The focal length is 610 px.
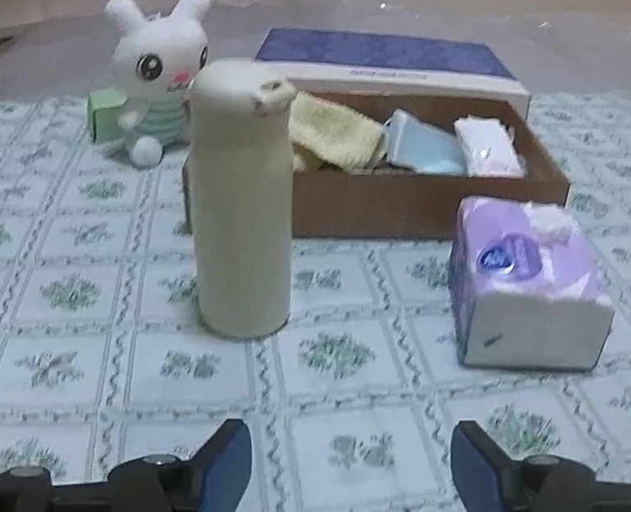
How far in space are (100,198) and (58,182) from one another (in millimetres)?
69

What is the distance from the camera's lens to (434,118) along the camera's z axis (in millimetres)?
688

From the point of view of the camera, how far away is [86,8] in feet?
4.97

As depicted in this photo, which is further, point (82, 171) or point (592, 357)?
point (82, 171)

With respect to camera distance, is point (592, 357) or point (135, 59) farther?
point (135, 59)

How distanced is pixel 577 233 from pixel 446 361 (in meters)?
0.15

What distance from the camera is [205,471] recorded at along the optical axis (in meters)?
0.10

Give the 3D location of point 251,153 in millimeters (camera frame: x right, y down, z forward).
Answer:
(-38, -61, 357)

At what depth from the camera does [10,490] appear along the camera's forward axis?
0.08m

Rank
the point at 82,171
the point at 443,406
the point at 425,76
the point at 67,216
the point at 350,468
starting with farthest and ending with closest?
the point at 425,76, the point at 82,171, the point at 67,216, the point at 443,406, the point at 350,468

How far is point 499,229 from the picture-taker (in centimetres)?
42.3

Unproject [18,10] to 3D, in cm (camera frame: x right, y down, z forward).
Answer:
(-88.8, -73.5, 154.9)

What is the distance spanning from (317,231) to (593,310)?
0.25 m

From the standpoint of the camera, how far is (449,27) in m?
1.22

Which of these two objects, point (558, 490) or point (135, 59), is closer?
point (558, 490)

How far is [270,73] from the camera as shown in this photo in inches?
14.11

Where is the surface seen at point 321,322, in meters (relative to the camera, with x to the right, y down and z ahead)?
(0.004, 0.049, 0.445)

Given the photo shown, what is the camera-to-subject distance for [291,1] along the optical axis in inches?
53.55

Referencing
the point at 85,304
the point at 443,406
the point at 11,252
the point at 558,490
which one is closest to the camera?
the point at 558,490

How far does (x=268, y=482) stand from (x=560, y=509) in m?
0.27

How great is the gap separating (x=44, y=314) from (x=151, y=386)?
4.76 inches

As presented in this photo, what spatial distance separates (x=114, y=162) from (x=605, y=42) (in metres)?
1.16

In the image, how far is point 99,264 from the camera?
49.1 cm
